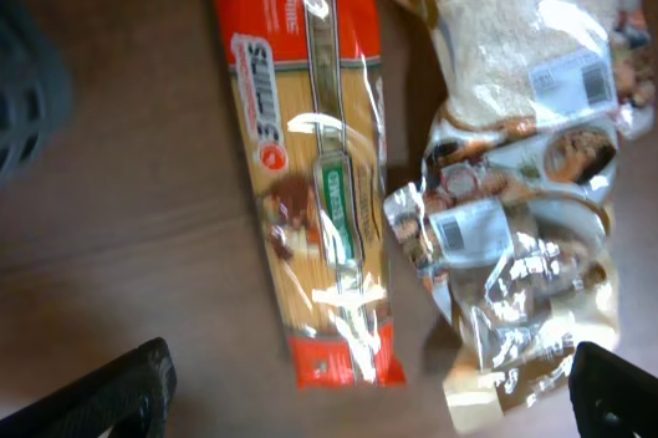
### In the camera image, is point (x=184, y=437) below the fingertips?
Yes.

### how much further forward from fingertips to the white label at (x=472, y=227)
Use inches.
The white label at (x=472, y=227): 6.8 in.

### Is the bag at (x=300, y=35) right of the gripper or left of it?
Going by the photo, left.

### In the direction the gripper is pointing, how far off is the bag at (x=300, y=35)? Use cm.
Close to 15.7 cm.

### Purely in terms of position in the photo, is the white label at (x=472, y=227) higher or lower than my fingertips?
In the photo, the white label at (x=472, y=227) appears higher than the fingertips.

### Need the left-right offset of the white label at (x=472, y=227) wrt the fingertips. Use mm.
From here, 65 mm to the right.

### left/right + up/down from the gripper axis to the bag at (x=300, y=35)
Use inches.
Shift 1.5 in to the left and 2.7 in up.

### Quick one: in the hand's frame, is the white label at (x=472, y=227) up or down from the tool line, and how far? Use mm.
Move the gripper 51 mm down.

